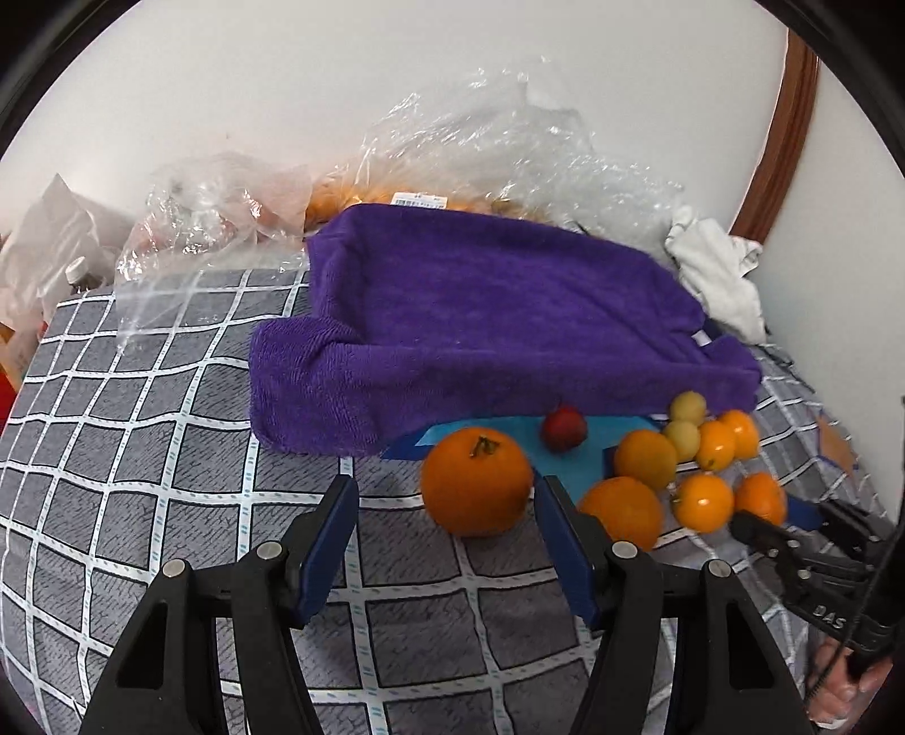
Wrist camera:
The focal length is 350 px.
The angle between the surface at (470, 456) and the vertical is 74 degrees.
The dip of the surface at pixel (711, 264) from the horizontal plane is 65 degrees.
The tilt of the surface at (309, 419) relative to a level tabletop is 66 degrees.
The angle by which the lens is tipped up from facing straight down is 48 degrees.
